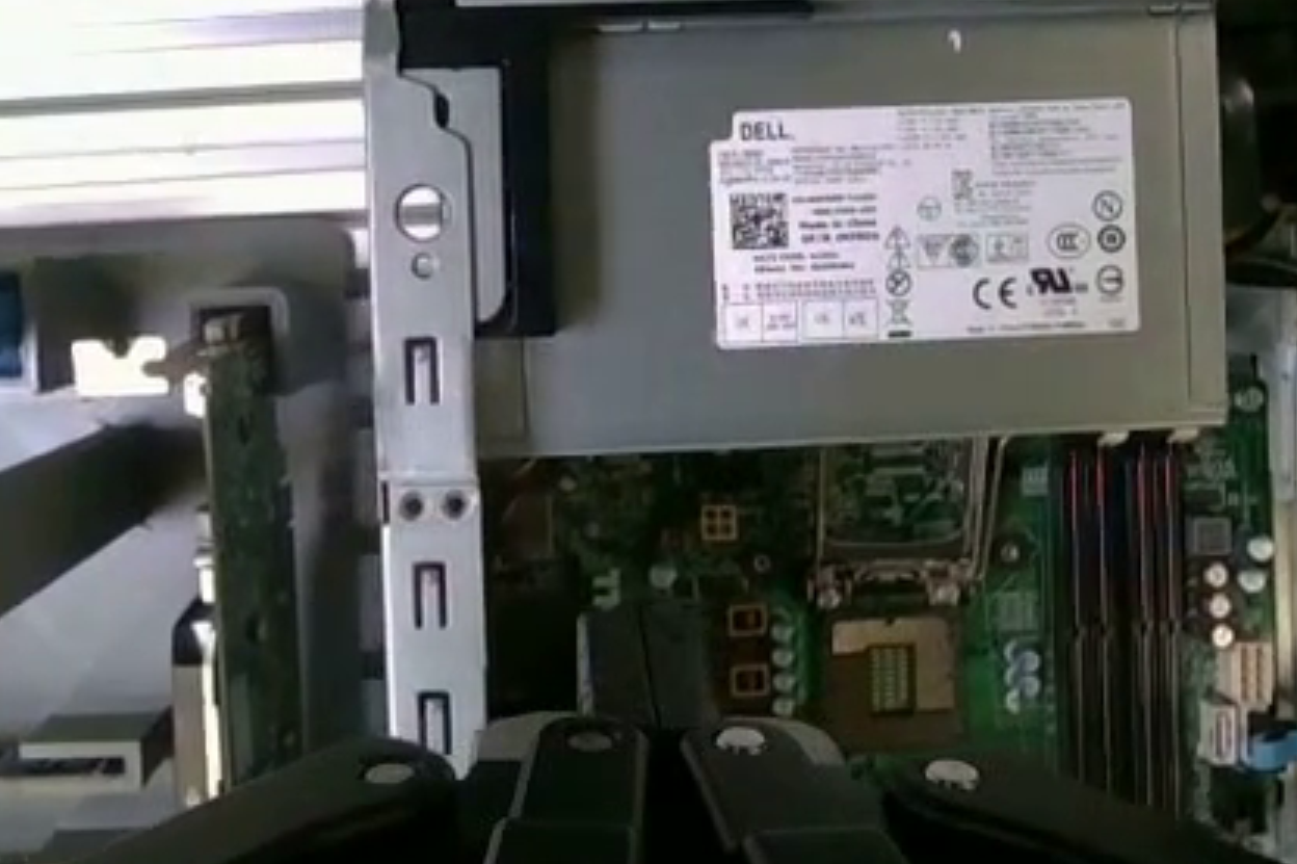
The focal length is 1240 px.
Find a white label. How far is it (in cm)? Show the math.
Location: (896, 226)
Opposite edges: (711, 231), (1131, 216)
Span in pixels = √((1131 − 711)² + (231 − 216)²) = 420 px
Actual span ≈ 7.7 cm
Distance = focal length × actual span ÷ span in pixels = 1240 × 7.7 ÷ 420 = 22.7 cm
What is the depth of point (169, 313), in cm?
37.1
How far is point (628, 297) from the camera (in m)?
0.22
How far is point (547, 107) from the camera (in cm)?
21.1
